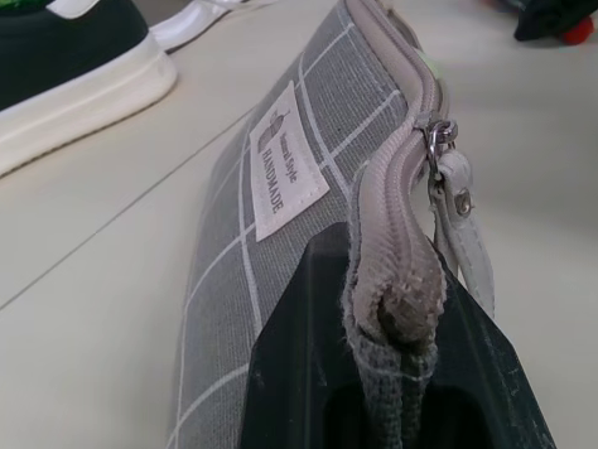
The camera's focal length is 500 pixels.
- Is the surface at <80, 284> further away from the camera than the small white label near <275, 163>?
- yes
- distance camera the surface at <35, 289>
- It's 23 centimeters away.
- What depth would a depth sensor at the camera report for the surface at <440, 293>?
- That's 6 centimeters.
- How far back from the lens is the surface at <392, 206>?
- 7 centimeters or so.
